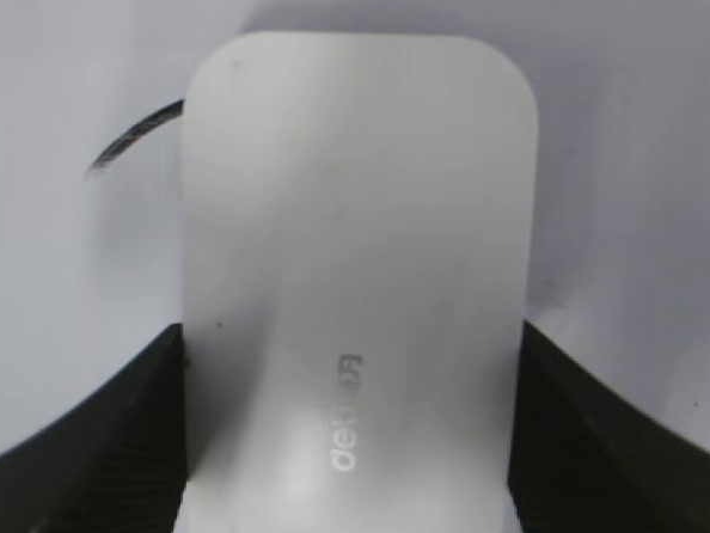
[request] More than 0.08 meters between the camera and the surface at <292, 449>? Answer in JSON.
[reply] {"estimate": true}
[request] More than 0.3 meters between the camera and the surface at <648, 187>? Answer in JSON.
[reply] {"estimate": false}
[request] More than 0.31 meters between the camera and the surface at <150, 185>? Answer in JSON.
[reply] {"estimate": false}
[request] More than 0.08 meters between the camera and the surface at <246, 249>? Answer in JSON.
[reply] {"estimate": true}
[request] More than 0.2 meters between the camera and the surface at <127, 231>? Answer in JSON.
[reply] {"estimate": false}
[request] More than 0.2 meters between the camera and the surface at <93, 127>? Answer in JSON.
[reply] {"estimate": false}
